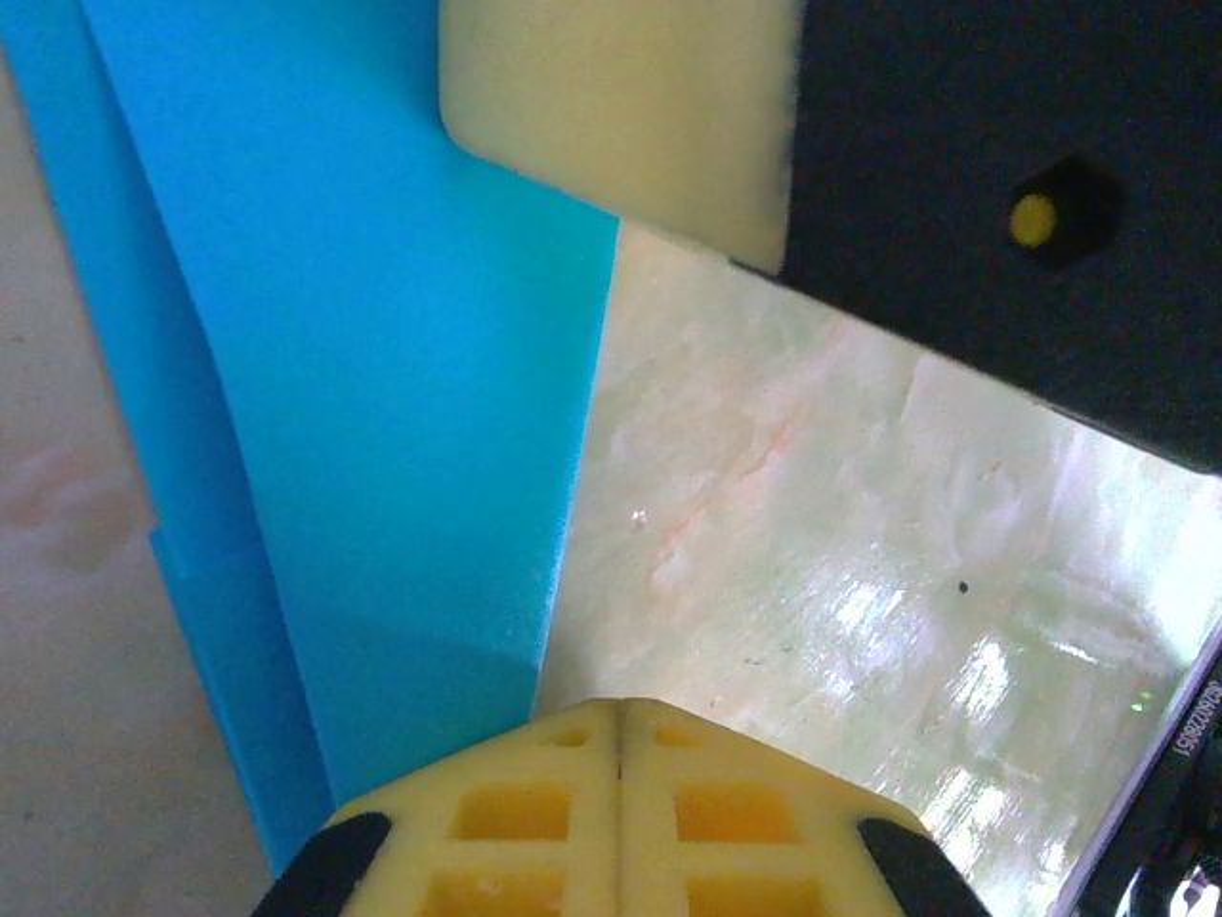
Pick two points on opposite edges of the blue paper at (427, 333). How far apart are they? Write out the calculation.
Physical size ≈ 4.1 cm
Opposite edges: (226, 397), (609, 276)
Size in the image = √((609 - 226)² + (397 - 276)²) = 402 px
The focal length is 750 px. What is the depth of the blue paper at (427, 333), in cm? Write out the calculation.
Depth = focal length × physical size / size in the image = 750 × 4.1 / 402 = 7.6 cm
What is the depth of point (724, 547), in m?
0.11
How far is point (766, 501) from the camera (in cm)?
11.1
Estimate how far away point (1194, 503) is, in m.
0.26
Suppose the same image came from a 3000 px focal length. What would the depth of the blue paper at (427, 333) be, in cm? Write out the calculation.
Depth = focal length × physical size / size in the image = 3000 × 4.1 / 402 = 30.6 cm
